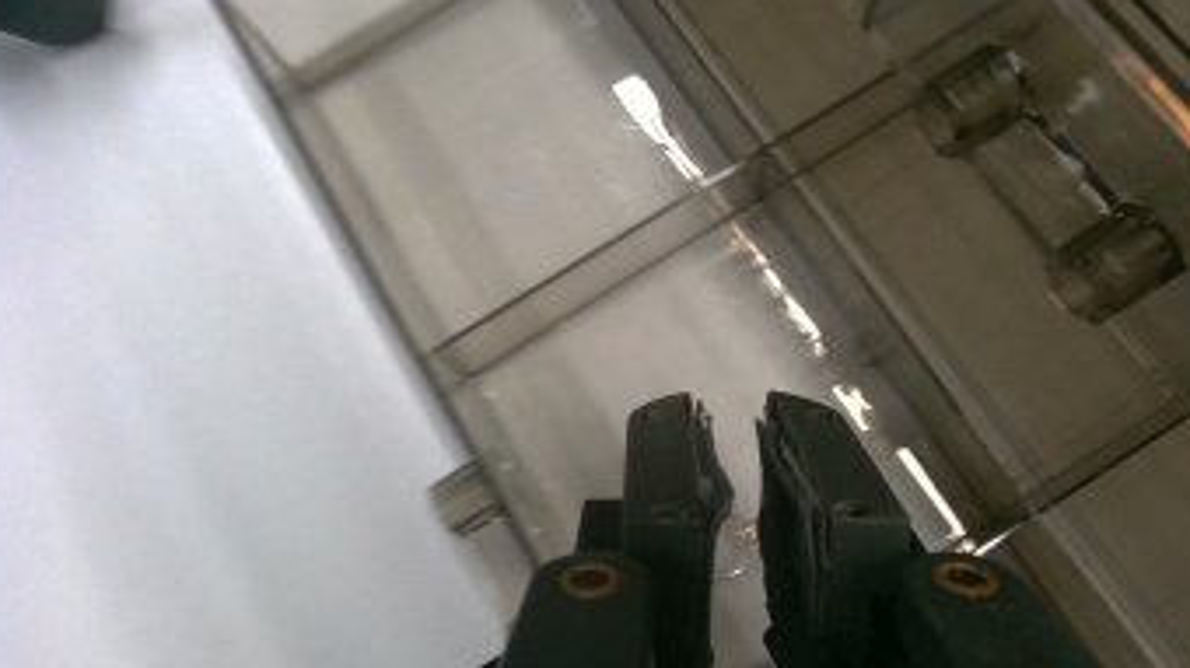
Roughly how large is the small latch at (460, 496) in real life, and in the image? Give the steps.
Physical span ≈ 1.0 cm
Opposite edges: (448, 473), (480, 531)
Apparent span = √((480 - 448)² + (531 - 473)²) = 66 px
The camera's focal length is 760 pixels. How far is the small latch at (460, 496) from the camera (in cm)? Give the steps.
Depth = focal length × physical span / apparent span = 760 × 1.0 / 66 = 11.5 cm
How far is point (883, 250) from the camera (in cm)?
14.3
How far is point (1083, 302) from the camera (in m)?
0.08
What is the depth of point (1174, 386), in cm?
9.5
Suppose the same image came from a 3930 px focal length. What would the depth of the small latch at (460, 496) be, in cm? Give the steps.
Depth = focal length × physical span / apparent span = 3930 × 1.0 / 66 = 59.5 cm
